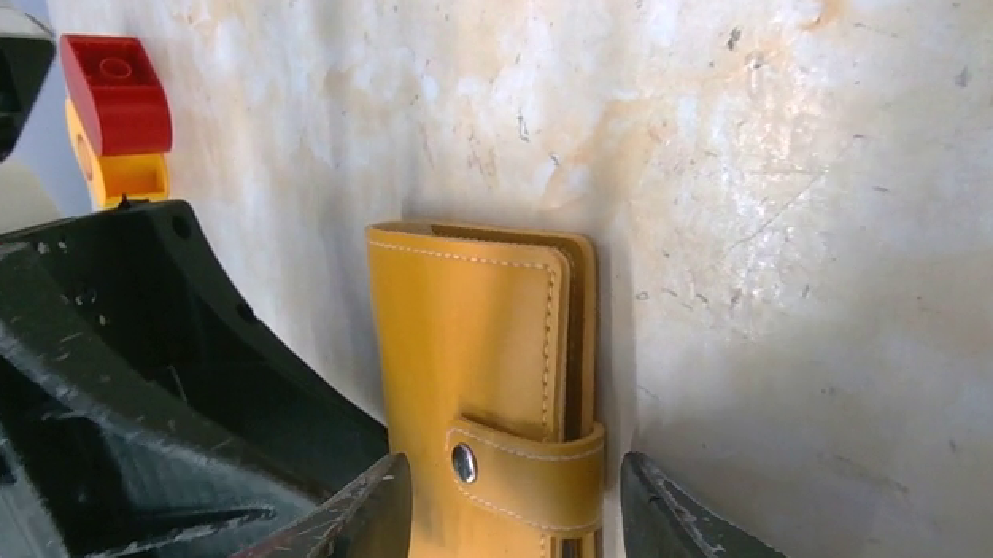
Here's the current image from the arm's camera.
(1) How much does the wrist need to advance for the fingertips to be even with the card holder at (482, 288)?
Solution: 1.2 in more.
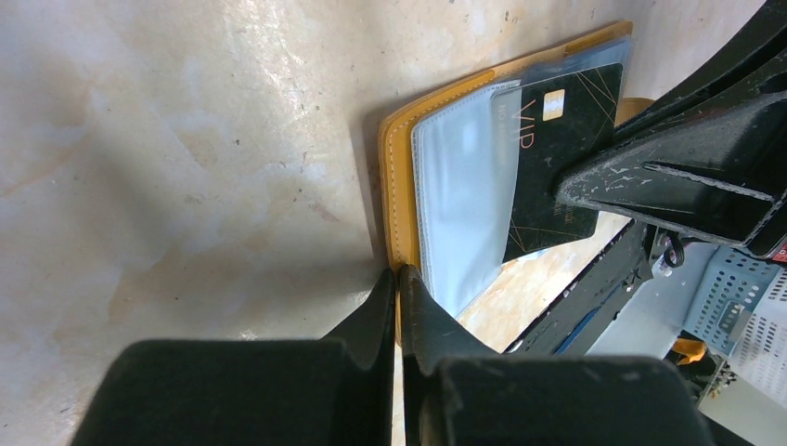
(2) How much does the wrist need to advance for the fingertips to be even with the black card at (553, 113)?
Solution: 2.0 in more.
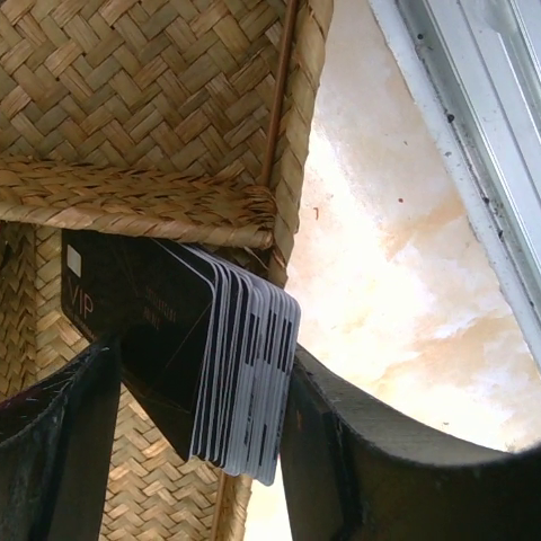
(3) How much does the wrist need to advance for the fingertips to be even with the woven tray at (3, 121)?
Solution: 2.3 in more.
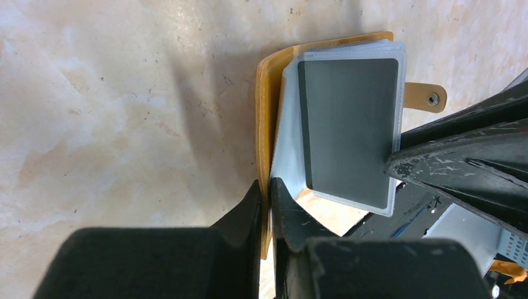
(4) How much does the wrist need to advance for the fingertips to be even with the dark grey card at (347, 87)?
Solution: 1.4 in more.
